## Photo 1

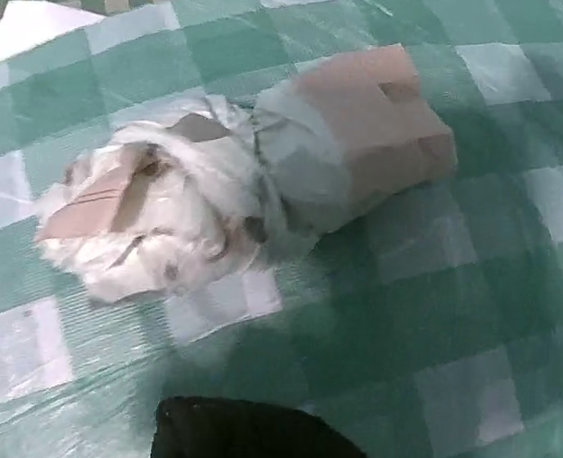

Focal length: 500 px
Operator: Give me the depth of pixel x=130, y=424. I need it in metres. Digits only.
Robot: 0.144
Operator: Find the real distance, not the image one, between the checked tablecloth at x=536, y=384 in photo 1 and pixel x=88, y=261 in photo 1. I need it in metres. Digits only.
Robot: 0.151
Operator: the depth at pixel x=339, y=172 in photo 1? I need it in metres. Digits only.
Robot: 0.127
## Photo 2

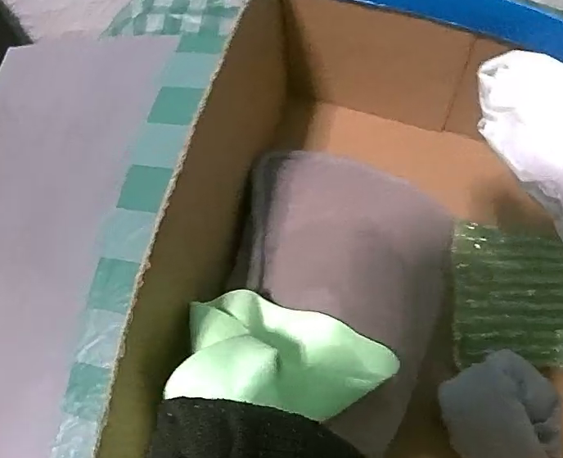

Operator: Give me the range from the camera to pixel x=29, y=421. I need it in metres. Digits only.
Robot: 0.235
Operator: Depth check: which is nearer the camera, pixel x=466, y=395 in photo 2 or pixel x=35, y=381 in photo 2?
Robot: pixel x=466, y=395 in photo 2
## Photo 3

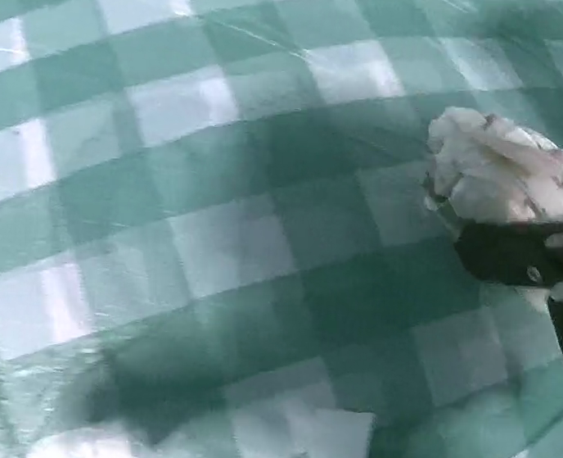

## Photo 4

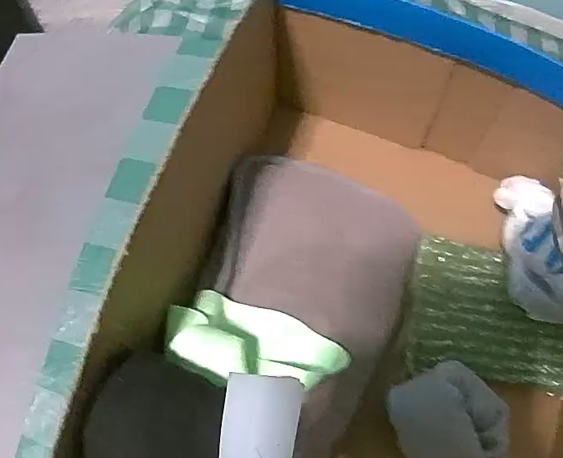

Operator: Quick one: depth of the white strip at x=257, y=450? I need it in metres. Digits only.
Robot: 0.111
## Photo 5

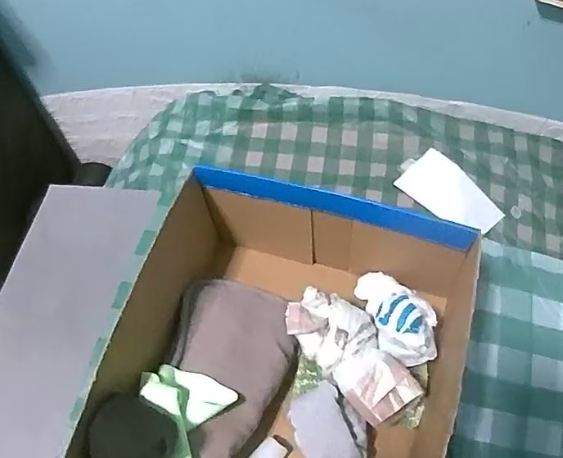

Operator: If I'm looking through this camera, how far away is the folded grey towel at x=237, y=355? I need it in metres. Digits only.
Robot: 0.380
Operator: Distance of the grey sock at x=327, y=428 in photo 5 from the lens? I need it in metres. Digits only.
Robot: 0.343
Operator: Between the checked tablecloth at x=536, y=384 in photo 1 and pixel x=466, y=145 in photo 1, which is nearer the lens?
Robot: checked tablecloth at x=536, y=384 in photo 1
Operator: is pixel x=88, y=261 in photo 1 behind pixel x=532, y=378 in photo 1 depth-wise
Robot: No.
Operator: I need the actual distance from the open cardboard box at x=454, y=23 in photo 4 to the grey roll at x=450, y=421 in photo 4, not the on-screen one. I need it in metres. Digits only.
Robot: 0.181
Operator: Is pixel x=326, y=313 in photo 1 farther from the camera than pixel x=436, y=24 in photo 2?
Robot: No.
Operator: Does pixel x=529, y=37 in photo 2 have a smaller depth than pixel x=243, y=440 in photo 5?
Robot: Yes.
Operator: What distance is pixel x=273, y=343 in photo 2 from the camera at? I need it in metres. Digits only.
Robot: 0.192
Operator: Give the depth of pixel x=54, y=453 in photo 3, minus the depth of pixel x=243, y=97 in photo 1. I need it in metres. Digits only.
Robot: -0.037
